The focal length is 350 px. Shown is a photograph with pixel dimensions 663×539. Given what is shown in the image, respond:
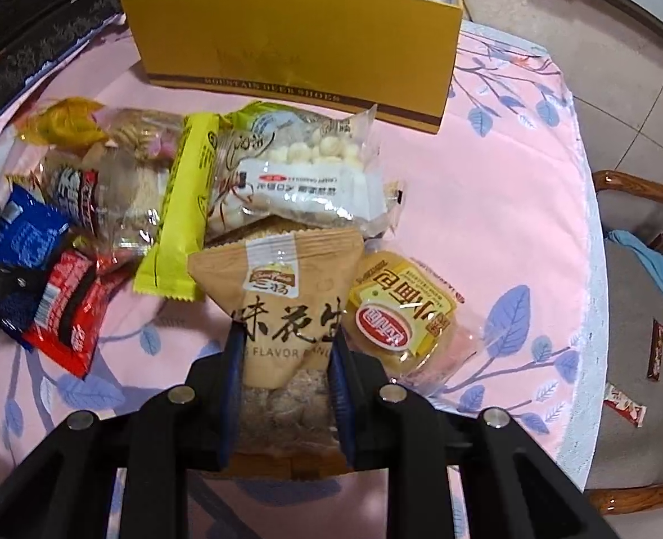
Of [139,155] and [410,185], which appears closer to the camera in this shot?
[139,155]

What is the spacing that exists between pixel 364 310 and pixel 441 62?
191 mm

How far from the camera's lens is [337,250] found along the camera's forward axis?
0.117 meters

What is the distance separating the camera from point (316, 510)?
150 mm

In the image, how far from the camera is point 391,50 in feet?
0.722

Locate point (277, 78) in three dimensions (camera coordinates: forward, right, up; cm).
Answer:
(27.6, -4.5, 17.3)

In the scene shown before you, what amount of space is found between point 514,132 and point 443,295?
0.221 metres

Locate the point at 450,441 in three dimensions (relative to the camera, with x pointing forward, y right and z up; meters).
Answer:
(0.069, 0.028, -0.039)

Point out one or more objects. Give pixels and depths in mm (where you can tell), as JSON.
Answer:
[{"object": "brown peanut packet", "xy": [287, 289], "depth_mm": 106}, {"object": "wooden chair", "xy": [639, 295]}, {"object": "yellow-green bar", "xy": [179, 206], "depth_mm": 159}, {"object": "white puff bag", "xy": [302, 177], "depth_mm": 173}, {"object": "open yellow box", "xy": [292, 43], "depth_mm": 238}, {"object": "bun packet", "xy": [399, 318], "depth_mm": 162}]

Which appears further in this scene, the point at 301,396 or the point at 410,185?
the point at 410,185

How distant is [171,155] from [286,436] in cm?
17.4

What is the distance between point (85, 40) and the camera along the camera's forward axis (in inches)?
13.96

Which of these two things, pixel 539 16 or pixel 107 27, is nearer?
pixel 539 16

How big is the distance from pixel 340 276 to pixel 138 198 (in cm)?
13.7

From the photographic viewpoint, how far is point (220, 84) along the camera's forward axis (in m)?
0.301

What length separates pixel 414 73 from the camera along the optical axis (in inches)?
9.15

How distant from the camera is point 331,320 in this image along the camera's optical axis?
0.104 meters

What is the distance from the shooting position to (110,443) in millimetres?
58
